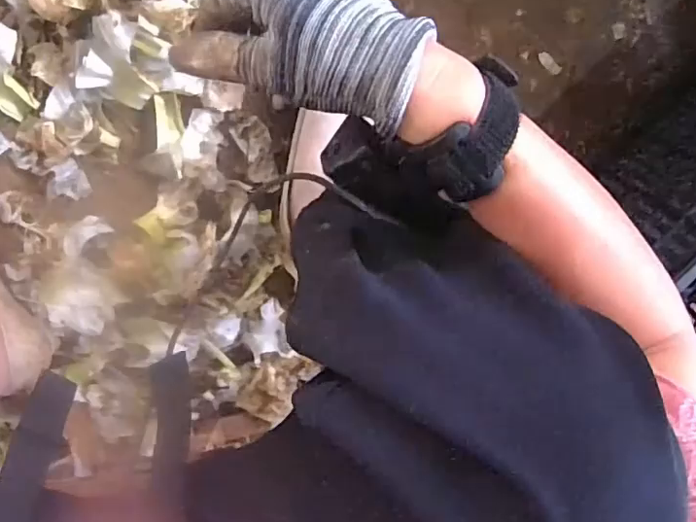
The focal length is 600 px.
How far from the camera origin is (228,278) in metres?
0.545

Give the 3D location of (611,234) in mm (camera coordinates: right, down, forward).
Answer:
(130, -10, 270)

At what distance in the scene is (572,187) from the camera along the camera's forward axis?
0.270 m

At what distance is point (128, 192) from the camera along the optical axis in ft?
1.683

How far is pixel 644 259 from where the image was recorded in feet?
0.910

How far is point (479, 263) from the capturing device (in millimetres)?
274

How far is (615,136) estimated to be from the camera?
0.583 meters

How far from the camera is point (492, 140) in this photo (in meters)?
0.249

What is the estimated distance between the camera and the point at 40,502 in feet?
1.089

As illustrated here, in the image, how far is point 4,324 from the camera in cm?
46.1
